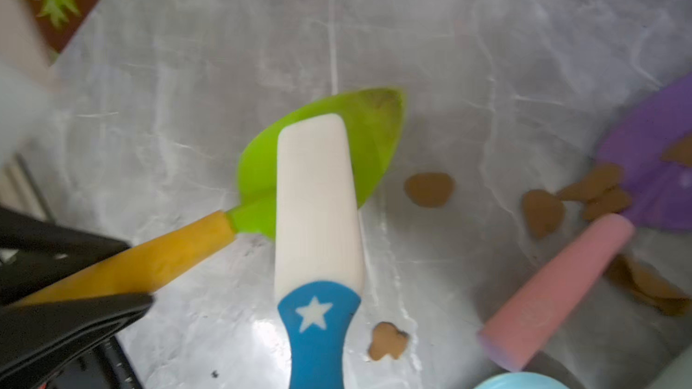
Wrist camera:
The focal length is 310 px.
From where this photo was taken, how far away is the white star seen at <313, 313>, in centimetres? 10.1
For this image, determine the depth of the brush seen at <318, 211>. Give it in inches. 4.9
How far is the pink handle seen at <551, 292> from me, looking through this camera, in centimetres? 16.7
